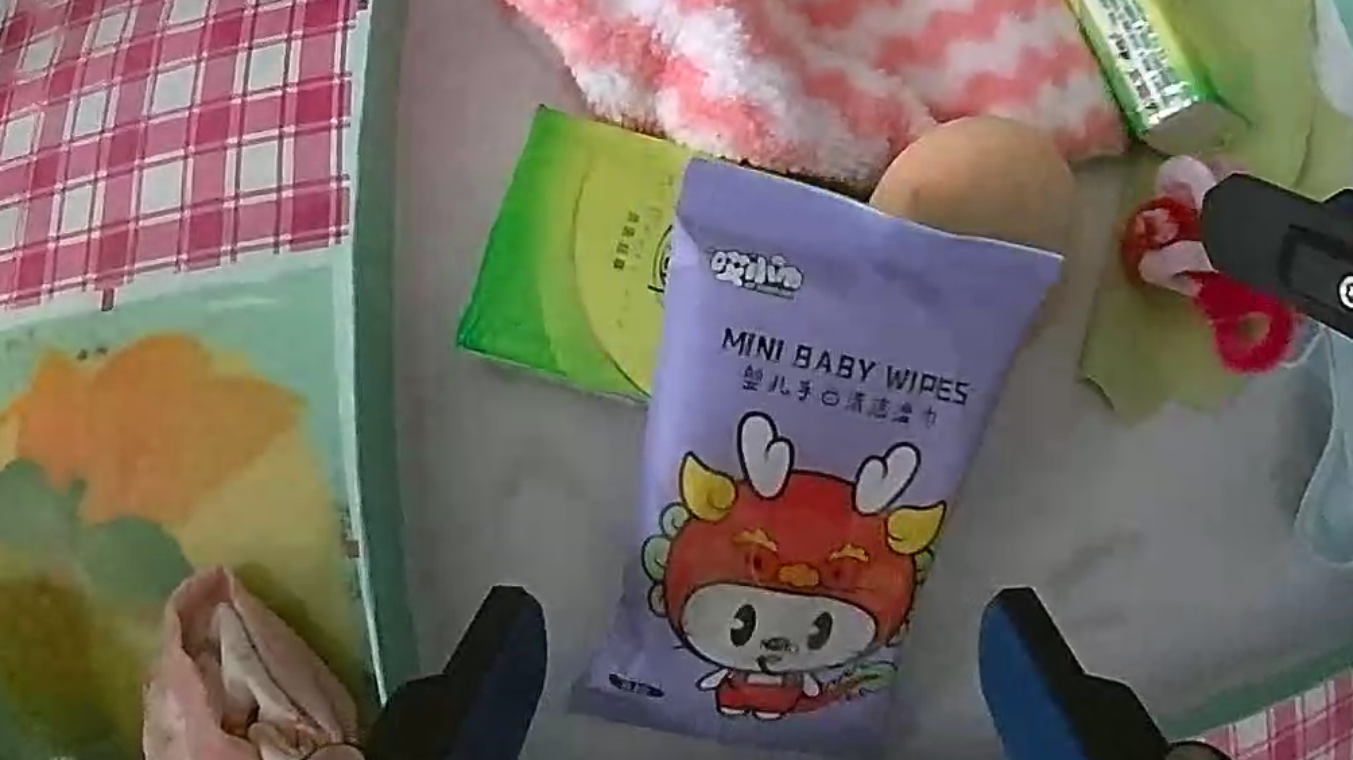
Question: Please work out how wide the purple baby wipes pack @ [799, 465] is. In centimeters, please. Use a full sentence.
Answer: Edge to edge, the purple baby wipes pack @ [799, 465] spans 5.1 cm.

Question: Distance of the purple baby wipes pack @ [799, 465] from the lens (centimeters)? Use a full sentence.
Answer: The purple baby wipes pack @ [799, 465] appears at a camera distance of 12.8 cm.

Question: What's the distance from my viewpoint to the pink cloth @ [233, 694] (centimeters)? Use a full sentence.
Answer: The pink cloth @ [233, 694] is at a depth of 11.7 cm.

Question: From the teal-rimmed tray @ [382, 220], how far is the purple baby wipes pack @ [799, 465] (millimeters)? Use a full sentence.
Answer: A straight line from the teal-rimmed tray @ [382, 220] to the purple baby wipes pack @ [799, 465] would be 85 mm long.

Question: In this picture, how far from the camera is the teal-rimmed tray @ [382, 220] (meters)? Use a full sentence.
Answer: The teal-rimmed tray @ [382, 220] has a depth from the camera of 0.136 m.

